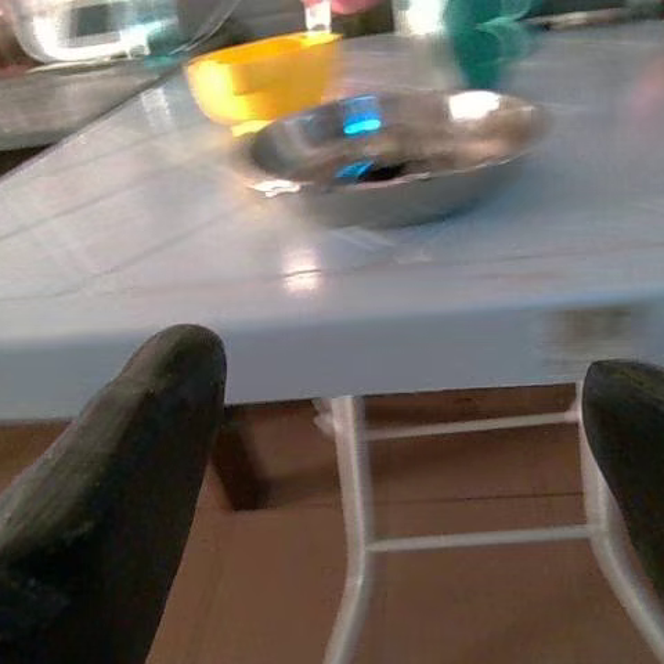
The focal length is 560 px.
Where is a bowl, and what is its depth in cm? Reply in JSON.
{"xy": [264, 79], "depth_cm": 38.1}
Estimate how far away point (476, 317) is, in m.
0.218
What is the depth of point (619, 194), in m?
0.279
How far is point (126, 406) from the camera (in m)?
0.070
